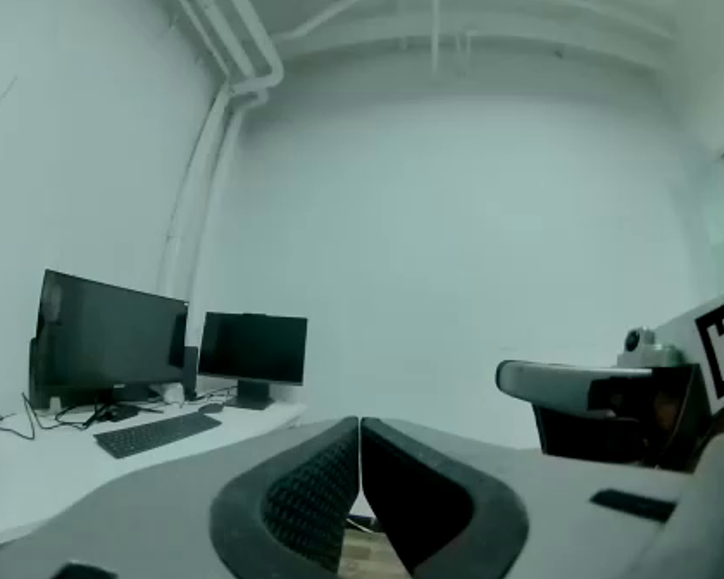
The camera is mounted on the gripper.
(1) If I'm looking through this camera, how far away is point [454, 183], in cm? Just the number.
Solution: 146.4
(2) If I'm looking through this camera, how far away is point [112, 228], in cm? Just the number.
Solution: 85.0
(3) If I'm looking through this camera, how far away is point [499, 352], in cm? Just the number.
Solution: 122.8
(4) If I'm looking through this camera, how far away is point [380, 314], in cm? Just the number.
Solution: 137.2
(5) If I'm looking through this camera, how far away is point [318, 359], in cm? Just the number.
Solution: 137.0
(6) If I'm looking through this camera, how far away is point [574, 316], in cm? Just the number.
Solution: 118.4
